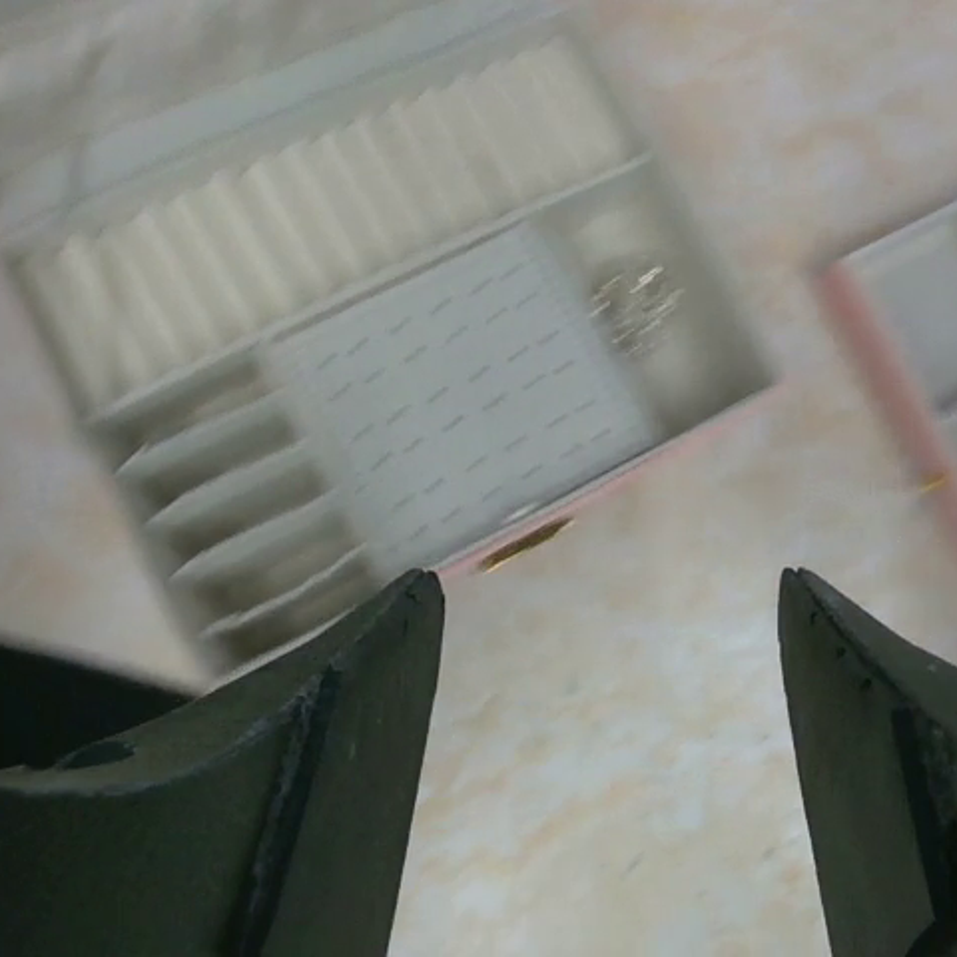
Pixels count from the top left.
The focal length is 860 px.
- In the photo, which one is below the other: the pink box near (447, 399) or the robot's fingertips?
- In the photo, the robot's fingertips are below the pink box near (447, 399).
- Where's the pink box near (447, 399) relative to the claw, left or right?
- Pretty sure it's left.
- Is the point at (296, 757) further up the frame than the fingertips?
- No.
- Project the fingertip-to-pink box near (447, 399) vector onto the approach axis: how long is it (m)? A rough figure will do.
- Close to 0.14 m.
